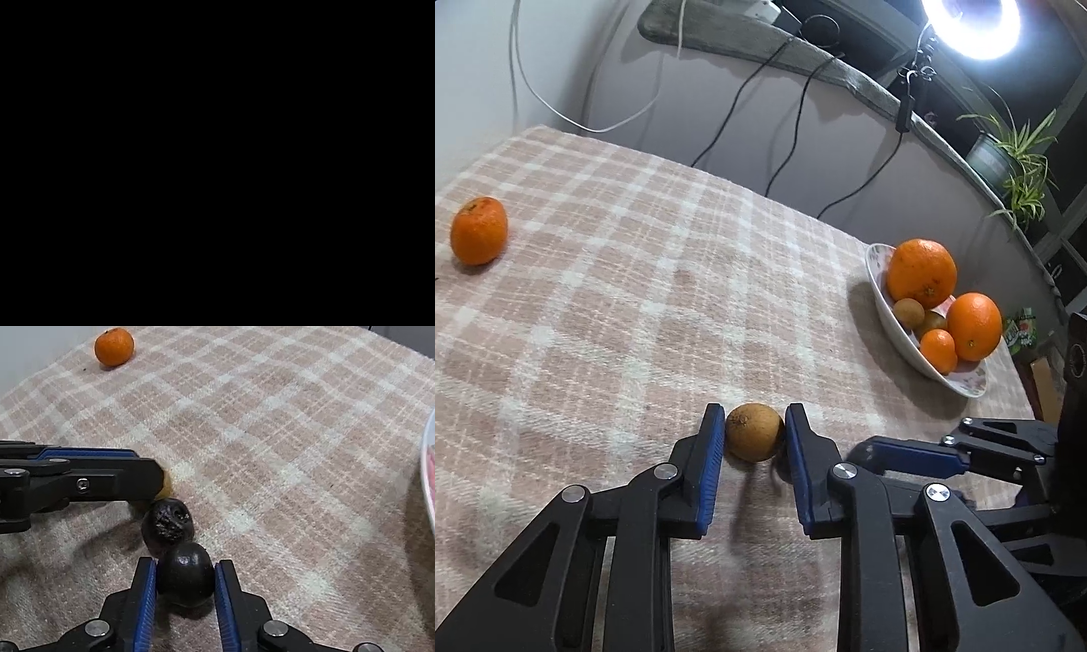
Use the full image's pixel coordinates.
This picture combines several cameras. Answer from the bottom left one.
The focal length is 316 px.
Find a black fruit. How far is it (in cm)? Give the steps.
Position in the image: (184, 581)
Edges: (185, 542), (185, 606)
Apparent size = 606 - 542 = 64 px
True size ≈ 2.6 cm
Depth = focal length × true size / apparent size = 316 × 2.6 / 64 = 12.8 cm
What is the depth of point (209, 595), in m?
0.121
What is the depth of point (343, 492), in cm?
14.7
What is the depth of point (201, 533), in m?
0.151
